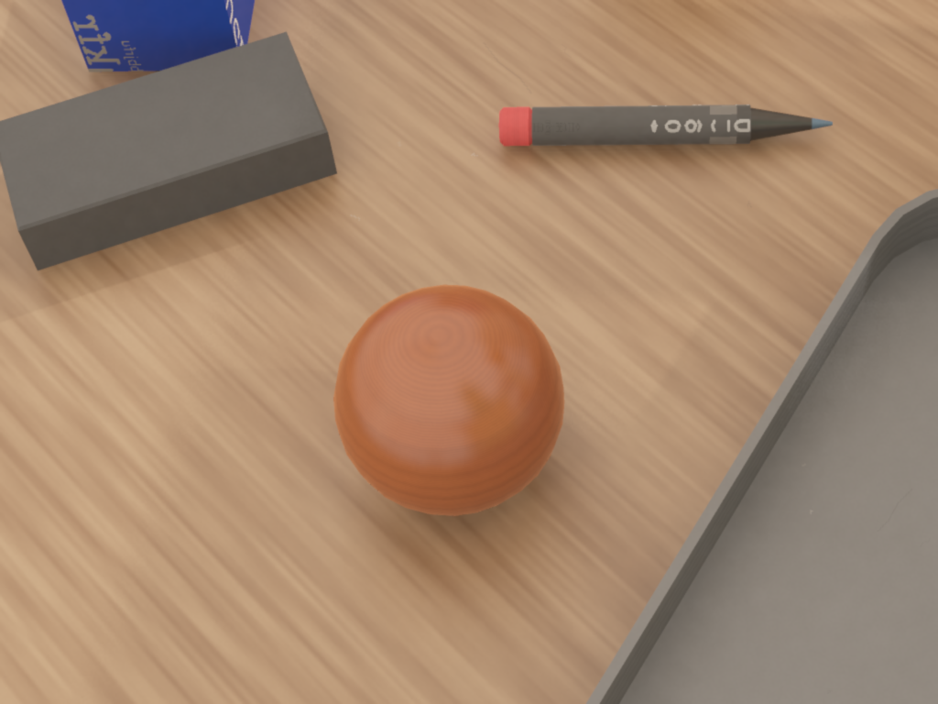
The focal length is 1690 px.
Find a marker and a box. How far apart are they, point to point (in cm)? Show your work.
Marker: at (647, 125), depth ≈ 48.4 cm
Box: at (162, 150), depth ≈ 48.0 cm
Offset across the image ≈ 13.8 cm
Depth offset = 48.4 - 48.0 = 0.4 cm
Distance = √(offset across the image² + depth offset²) = √(13.8² + 0.4²) = 13.8 cm
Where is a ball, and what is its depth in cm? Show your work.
Pixel: (449, 400)
Edges: (333, 400), (563, 400)
Apparent size = 563 - 333 = 230 px
Physical size ≈ 5.5 cm
Distance from the camera = focal length · physical size / apparent size = 1690 · 5.5 / 230 = 40.4 cm
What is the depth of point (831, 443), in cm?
43.0
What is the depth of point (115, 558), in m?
0.431
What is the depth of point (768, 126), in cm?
48.3
